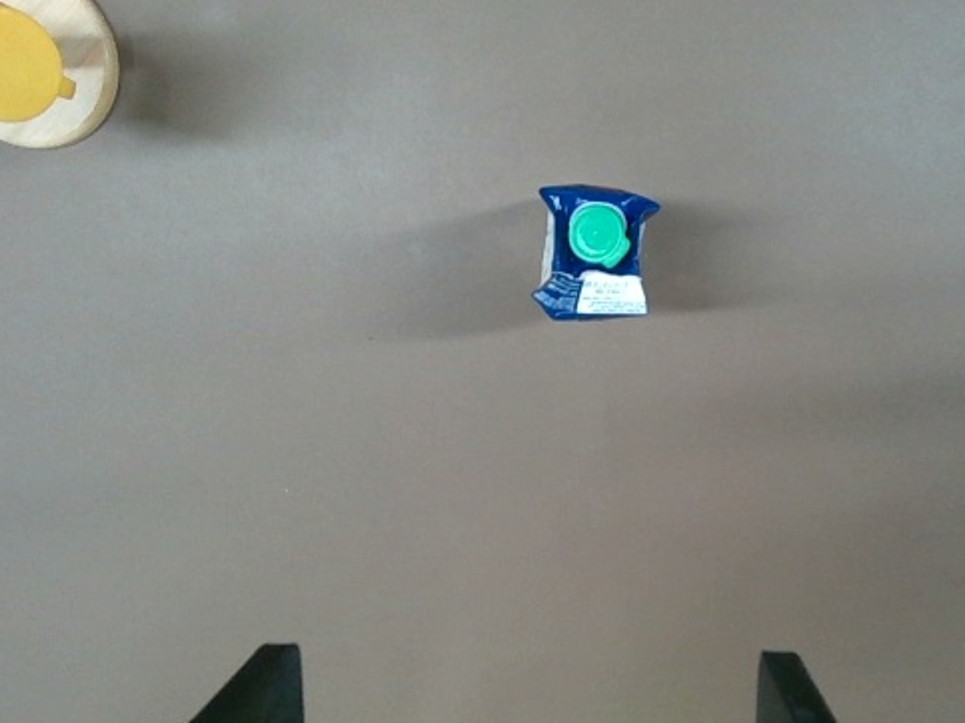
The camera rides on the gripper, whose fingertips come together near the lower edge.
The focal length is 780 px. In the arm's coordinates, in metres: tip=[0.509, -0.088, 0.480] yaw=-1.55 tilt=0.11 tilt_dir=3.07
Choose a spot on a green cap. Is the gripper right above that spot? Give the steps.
Green cap: at (598, 224)
Spot straight below the gripper: (573, 360)
Offset right in the picture: about 0.020 m
Offset up in the picture: about 0.104 m
Picture right, in the arm's axes = (cos(yaw), sin(yaw)) = (cos(-1.55), sin(-1.55)) = (0.021, -1.000)
Picture up, in the arm's axes = (-sin(yaw), cos(yaw)) = (1.000, 0.021)
Move = offset right * picture right + offset up * picture up = 0.020 * (0.021, -1.000) + 0.104 * (1.000, 0.021) = (0.104, -0.018) m
Goal = tip + move = (0.509, -0.088) + (0.104, -0.018) = (0.613, -0.106) m
Length of the move = sqrt(0.104^2 + (-0.018)^2) = 0.106 m
Lined up (within 0.02 m)? 0.106 >= 0.02, so no
